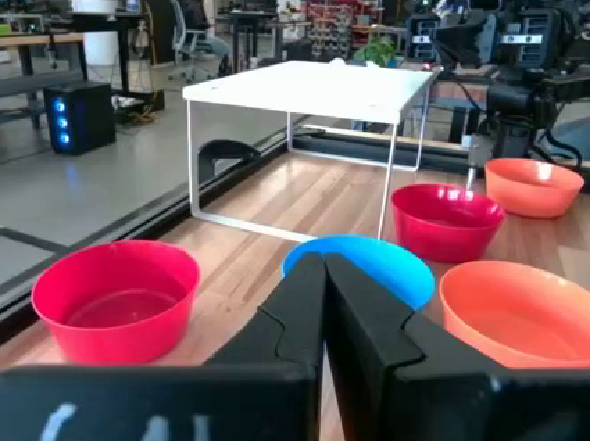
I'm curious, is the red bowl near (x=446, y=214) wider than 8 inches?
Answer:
nope
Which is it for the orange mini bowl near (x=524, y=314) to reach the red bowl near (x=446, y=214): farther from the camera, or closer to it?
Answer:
farther
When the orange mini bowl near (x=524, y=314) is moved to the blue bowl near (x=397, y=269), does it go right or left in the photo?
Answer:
left
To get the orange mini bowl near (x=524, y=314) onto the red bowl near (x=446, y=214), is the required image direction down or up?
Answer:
up
